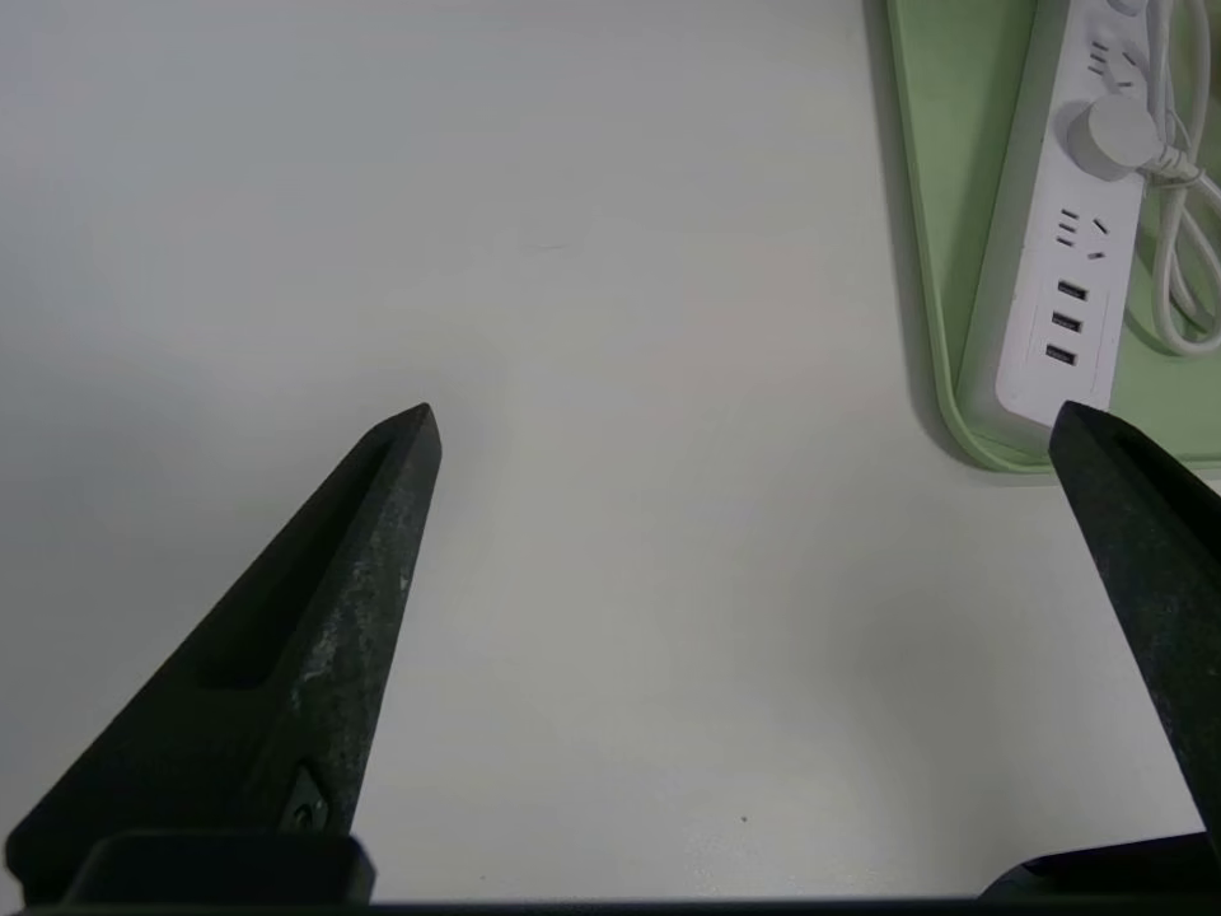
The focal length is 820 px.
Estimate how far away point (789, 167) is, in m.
0.34
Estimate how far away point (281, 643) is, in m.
0.08
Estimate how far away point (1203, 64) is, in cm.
36.3
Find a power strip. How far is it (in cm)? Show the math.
Location: (1053, 288)
Edge pixels: (995, 208), (1136, 236)
Apparent span = √((1136 − 995)² + (236 − 208)²) = 144 px
Actual span ≈ 5.7 cm
Depth = focal length × actual span ÷ apparent span = 820 × 5.7 ÷ 144 = 32.5 cm
